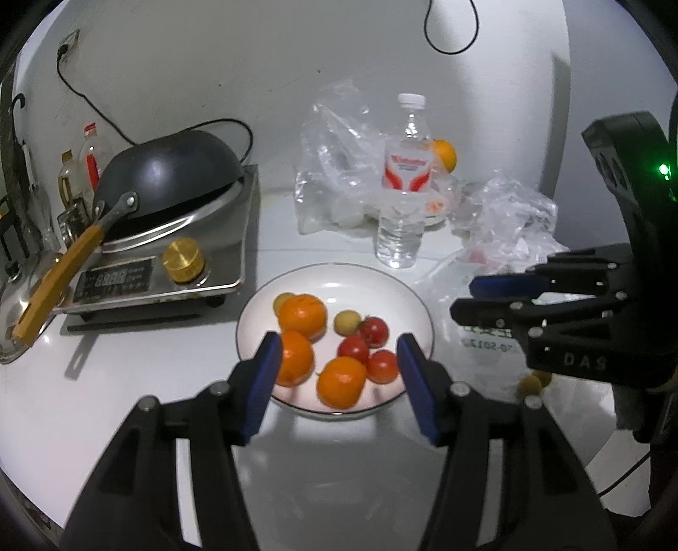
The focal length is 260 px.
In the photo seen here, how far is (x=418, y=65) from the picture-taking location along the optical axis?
18.41 inches

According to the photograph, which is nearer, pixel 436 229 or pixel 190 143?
pixel 190 143

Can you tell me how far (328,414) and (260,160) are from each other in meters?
0.570

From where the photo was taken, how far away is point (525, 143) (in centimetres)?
62.3

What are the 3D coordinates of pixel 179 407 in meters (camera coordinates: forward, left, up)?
(0.065, 0.052, -0.044)

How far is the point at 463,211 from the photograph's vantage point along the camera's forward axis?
39.3 centimetres

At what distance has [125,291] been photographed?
200mm

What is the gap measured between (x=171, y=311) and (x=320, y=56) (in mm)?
584

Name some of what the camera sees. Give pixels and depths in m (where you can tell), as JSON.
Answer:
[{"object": "water bottle", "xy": [405, 186]}, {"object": "black wok", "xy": [170, 178], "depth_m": 0.288}, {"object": "induction cooker", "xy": [170, 262], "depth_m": 0.197}, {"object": "small yellow fruit", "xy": [530, 385], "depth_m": 0.169}, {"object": "white plate", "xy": [382, 288], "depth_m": 0.276}]

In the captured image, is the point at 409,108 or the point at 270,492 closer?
the point at 270,492

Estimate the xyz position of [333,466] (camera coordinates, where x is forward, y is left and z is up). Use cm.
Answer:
(15.0, 0.2, -13.9)

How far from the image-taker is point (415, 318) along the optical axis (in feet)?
0.790

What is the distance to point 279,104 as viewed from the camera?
0.488 meters

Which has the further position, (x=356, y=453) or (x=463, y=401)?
(x=356, y=453)

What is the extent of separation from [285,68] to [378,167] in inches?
14.87

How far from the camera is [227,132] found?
0.497m

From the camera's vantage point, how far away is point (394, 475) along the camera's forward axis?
0.142 m

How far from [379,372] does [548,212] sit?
330mm
